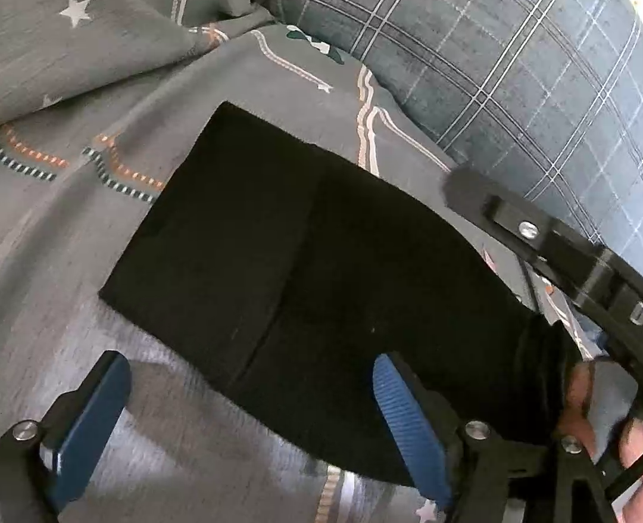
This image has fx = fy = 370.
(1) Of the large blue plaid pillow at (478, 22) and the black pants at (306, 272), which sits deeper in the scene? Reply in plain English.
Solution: It's the large blue plaid pillow.
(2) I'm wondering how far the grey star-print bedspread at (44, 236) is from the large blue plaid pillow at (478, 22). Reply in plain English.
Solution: My estimate is 47.5 cm.
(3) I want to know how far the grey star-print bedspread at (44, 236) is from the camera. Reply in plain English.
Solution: That's 10.1 cm.
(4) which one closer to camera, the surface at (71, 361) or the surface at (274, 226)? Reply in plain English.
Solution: The surface at (71, 361) is nearer.
